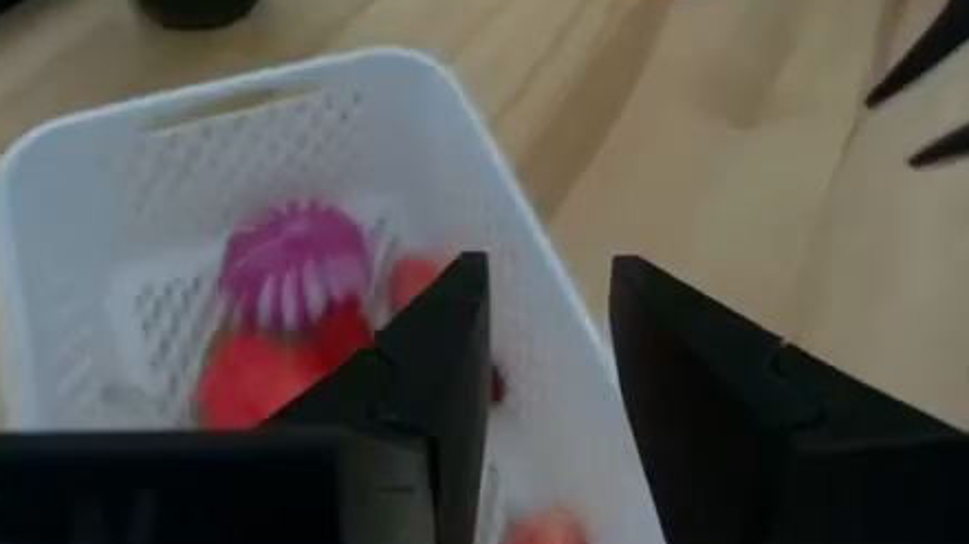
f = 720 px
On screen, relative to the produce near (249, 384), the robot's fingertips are higher.
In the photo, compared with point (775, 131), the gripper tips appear lower.
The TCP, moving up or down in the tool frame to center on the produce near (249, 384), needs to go 0.08 m down.
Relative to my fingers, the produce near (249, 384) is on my left.
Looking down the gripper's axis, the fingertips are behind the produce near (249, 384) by 0.09 m.
